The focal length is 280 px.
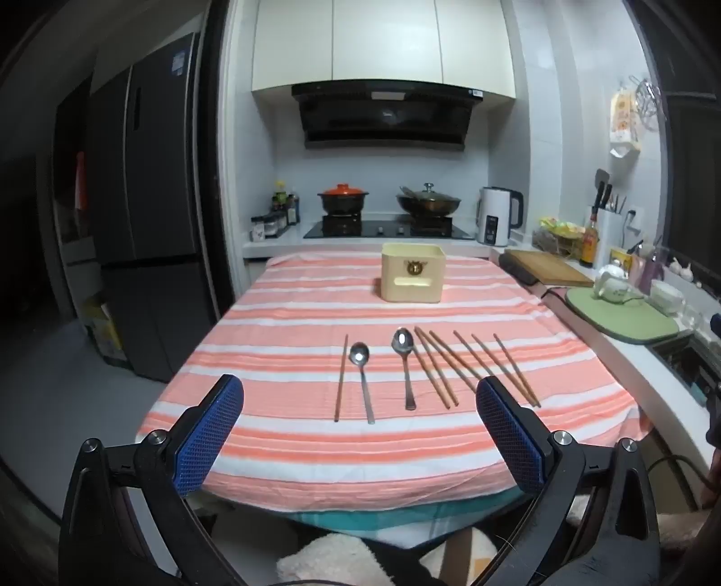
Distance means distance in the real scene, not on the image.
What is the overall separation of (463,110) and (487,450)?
1.473 meters

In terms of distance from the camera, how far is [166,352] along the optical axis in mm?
1268

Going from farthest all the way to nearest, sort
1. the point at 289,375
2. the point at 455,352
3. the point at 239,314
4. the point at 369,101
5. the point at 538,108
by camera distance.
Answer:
the point at 369,101 > the point at 538,108 > the point at 239,314 > the point at 455,352 > the point at 289,375

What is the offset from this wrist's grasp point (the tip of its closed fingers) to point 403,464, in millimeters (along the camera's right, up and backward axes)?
(56, -168, -162)

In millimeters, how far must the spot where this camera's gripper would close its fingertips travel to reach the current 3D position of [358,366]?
364

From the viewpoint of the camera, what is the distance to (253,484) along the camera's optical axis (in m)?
0.270

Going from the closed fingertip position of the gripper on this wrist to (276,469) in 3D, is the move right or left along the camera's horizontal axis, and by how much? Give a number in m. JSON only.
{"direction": "left", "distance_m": 0.101}

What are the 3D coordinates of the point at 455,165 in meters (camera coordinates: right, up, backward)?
(0.571, 0.778, -1.435)

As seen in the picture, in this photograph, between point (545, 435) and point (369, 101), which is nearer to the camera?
point (545, 435)

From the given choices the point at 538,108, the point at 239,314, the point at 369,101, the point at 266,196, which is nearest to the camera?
the point at 239,314

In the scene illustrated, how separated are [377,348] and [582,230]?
0.997 metres

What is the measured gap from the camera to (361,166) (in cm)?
146.6

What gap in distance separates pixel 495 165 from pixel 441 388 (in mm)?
1443

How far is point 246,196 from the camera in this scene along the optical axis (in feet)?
3.589

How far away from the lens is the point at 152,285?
3.599ft

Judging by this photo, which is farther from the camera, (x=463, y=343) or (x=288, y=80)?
(x=288, y=80)

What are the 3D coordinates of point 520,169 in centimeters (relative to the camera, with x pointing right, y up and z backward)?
(77.6, 61.3, -106.3)

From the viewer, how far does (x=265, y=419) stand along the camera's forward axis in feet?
1.191

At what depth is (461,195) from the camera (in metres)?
1.508

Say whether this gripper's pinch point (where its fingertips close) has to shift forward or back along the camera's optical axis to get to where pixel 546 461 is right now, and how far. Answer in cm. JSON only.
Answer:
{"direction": "back", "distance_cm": 7.4}

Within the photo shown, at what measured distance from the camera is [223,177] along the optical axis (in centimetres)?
89.8

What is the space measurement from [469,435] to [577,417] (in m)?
0.200

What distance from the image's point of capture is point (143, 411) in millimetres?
1145

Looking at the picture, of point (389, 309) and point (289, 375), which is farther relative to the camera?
point (389, 309)

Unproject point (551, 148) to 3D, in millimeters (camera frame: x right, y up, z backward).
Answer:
(891, 688, -916)

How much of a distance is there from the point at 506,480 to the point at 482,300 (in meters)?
0.524

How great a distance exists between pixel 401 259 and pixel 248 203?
815mm
